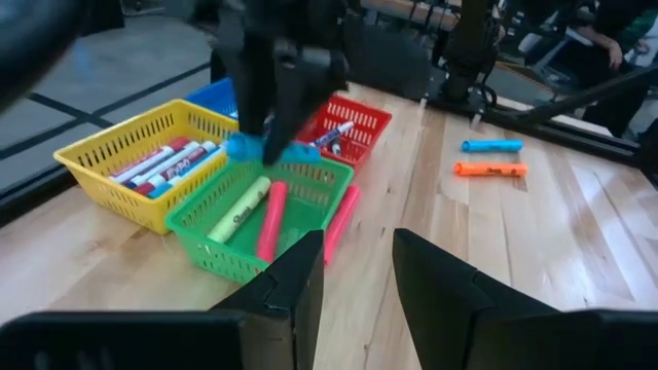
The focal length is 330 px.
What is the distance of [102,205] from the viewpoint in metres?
0.323

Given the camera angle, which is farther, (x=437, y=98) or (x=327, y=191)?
(x=437, y=98)

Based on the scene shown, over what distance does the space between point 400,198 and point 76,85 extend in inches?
104.83

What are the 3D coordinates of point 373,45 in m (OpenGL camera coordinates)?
(0.023, 0.076, -0.178)

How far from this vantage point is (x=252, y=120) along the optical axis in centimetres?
23.2

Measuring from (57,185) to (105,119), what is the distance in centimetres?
201.8

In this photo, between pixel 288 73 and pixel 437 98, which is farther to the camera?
pixel 437 98

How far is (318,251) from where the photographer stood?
88 mm

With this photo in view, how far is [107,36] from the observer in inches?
119.11

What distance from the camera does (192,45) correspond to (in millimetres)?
3191

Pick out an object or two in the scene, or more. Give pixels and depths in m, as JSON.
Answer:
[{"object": "yellow marker", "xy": [242, 209], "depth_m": 0.326}, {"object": "yellow basket", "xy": [122, 149], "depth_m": 0.339}, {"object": "green basket", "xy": [241, 232], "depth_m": 0.325}]

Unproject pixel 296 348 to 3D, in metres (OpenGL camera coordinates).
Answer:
(-0.007, -0.031, -0.063)

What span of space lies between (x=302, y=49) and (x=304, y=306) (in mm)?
166

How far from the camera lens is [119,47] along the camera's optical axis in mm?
2868

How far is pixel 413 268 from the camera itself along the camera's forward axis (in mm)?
87

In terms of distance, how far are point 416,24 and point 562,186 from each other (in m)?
1.545

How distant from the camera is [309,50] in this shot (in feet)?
0.641

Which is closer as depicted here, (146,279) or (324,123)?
(146,279)
